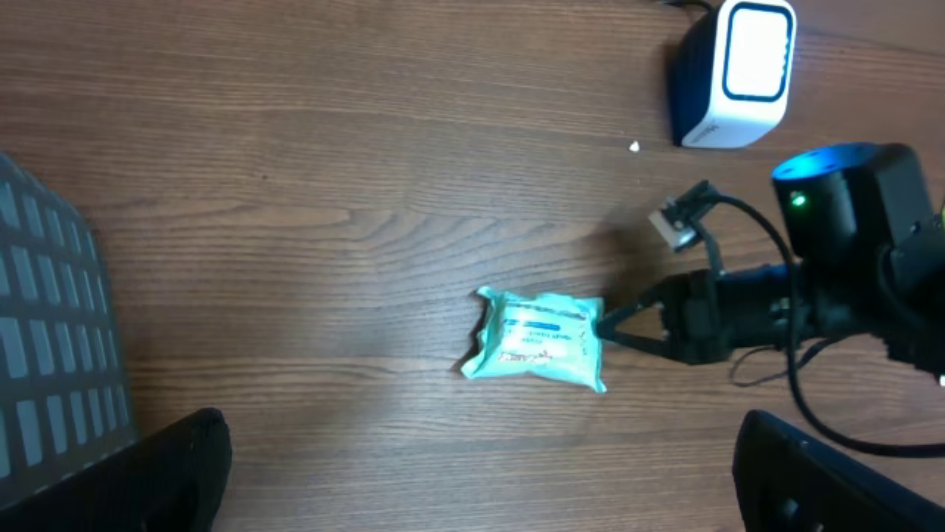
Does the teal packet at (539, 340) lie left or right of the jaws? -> Easy: right.
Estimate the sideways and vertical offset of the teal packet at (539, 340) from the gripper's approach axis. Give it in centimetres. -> Shift 5.2 centimetres right and 15.2 centimetres down.
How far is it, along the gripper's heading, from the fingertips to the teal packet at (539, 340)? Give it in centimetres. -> Something like 25.3 centimetres.
